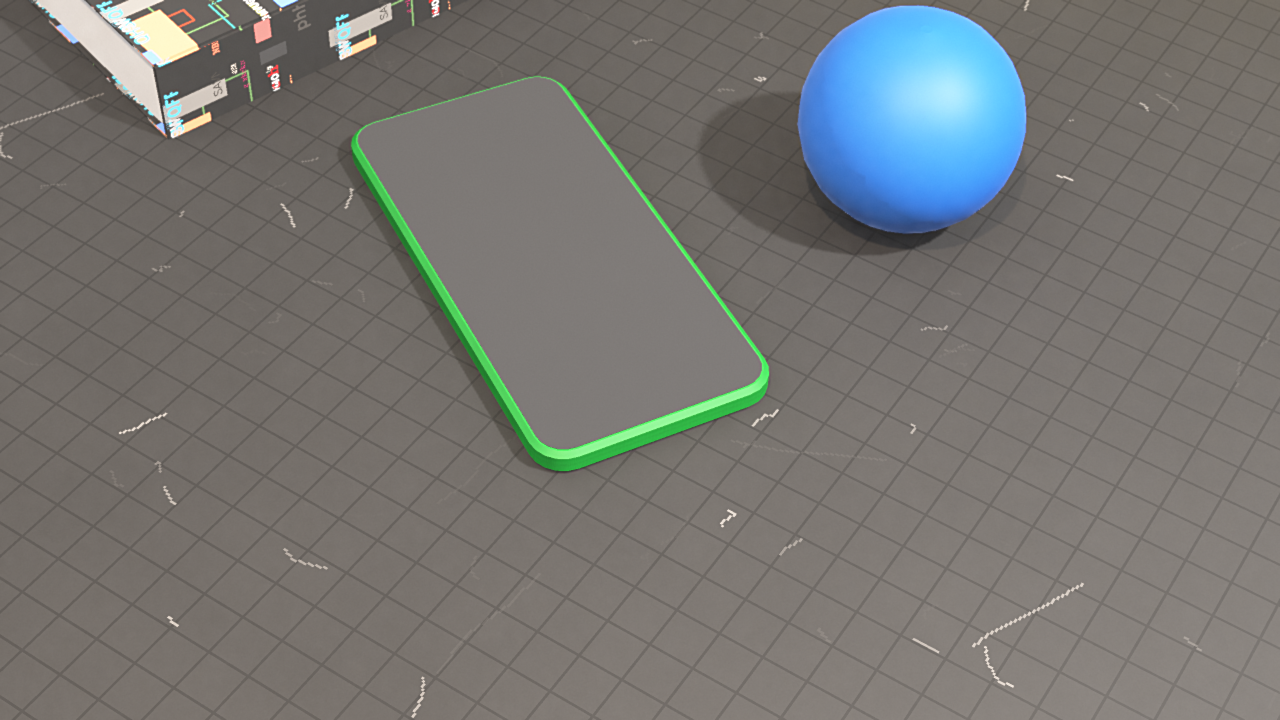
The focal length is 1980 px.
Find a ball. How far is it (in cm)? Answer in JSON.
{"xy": [912, 119], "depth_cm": 55.2}
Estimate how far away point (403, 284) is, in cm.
57.8
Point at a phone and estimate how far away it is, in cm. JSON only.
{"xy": [557, 273], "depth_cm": 57.2}
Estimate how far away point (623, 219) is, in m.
0.588
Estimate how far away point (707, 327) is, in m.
0.559
